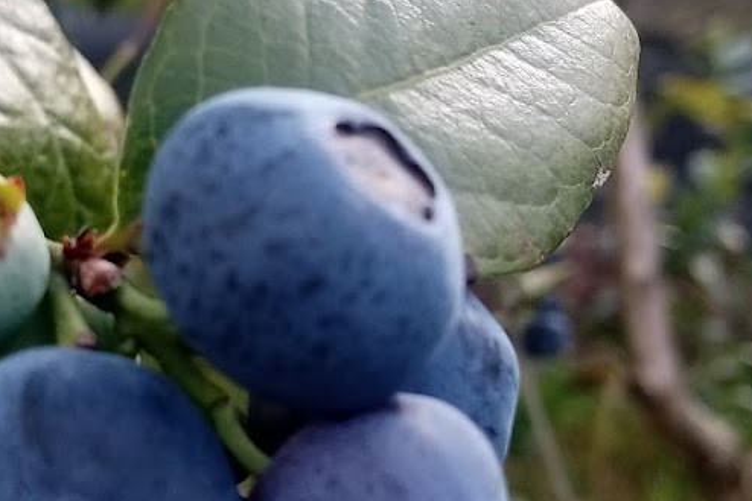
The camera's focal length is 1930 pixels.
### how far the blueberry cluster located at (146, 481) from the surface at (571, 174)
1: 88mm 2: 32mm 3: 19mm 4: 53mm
2: 32mm

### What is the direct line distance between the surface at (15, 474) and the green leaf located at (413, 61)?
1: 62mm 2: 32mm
2: 32mm

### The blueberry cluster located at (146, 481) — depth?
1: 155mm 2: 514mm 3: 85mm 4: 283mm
3: 85mm

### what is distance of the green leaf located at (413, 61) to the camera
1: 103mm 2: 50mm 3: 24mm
1: 103mm

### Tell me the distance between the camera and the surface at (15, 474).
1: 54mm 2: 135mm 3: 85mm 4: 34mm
3: 85mm

